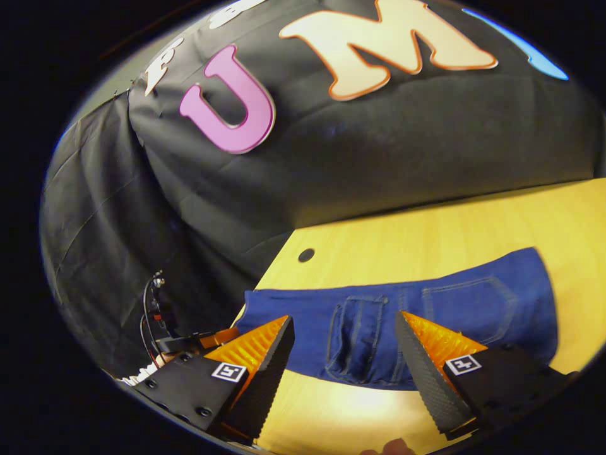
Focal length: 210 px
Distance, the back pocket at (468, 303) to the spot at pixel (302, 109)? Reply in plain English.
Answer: My estimate is 47.7 cm.
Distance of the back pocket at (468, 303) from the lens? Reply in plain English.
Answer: About 18.2 cm from the camera.
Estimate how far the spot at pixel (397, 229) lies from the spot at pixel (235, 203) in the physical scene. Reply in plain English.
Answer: 47.7 cm or so.
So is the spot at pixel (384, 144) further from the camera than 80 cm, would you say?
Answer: No.
